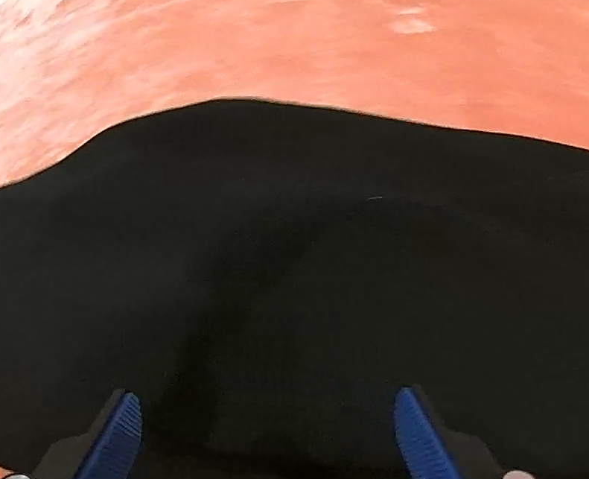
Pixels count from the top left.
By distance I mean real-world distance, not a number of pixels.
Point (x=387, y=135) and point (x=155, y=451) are 0.20 metres apart.
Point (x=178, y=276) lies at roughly 0.22 metres from the camera.
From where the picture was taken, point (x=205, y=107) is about 0.29 metres away.
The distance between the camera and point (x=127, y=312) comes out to 0.21 metres.
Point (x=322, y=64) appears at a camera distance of 0.32 metres.
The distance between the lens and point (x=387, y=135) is 0.25 metres.
